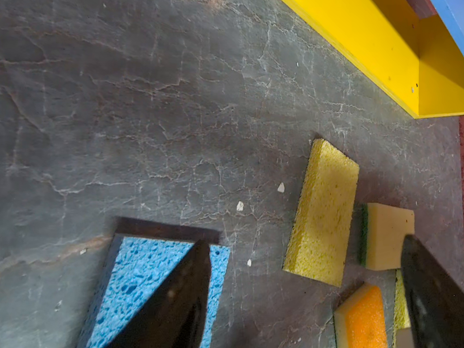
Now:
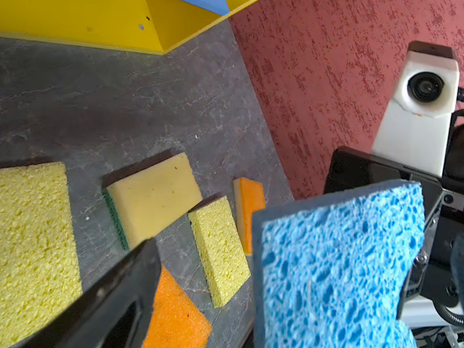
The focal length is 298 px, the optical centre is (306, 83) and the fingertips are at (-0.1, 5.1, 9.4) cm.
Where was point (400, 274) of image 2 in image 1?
out of view
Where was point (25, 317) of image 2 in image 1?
[320, 264]
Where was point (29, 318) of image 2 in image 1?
[321, 267]
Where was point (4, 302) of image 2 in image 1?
[317, 243]
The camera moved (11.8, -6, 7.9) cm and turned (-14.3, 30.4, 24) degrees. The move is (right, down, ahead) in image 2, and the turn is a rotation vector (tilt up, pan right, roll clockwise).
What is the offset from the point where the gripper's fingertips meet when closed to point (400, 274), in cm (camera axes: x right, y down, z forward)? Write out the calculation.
Same point in image 1: out of view, so can't triangulate
Depth ~ 11.6 cm
Right of the camera ~ 3.7 cm
Down from the camera ~ 7.0 cm
From the fingertips = (right, down, depth) - fingertips = (3.7, 7.0, 11.6) - (-0.1, 5.1, 9.4) = (3.8, 1.9, 2.2) cm
Would the fingertips close on that exact spot? no
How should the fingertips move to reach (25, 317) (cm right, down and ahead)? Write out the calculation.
Same point in image 1: (320, 264)
Lens distortion: small
With the camera's turn undone = (320, 264) rotated by (14.3, -30.4, -24) degrees = (220, 194)
Disparity in x = 220 - 25 = 195 px
Pixels from centre = 220 - 306 = -86 px
Depth = (focal length * move right - pixels from centre * move ahead) / disparity = (298 * 11.8 - (-86) * 7.9) / 195 = (3516.4 - (-679.4)) / 195 = 4195.8 / 195 = 21.5 cm
Right of the camera ~ -20.4 cm
Down from the camera ~ 15.8 cm
From the fingertips = (right, down, depth) - fingertips = (-20.4, 15.8, 21.5) - (-0.1, 5.1, 9.4) = (-20.3, 10.7, 12.1) cm
Would the fingertips close on that exact spot? no
